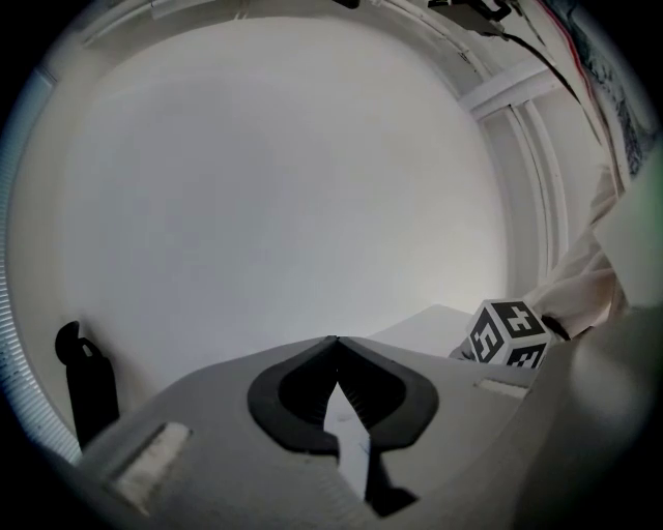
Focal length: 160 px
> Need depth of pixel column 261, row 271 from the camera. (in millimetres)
371 millimetres or so.
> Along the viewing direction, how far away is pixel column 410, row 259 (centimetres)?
Estimated at 51.3 centimetres.
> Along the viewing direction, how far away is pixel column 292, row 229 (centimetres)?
Somewhere near 39.0 centimetres.
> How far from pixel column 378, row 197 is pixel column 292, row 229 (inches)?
Just about 11.3 inches.
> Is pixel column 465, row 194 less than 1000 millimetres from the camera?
Yes.
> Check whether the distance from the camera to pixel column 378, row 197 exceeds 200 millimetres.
Yes.
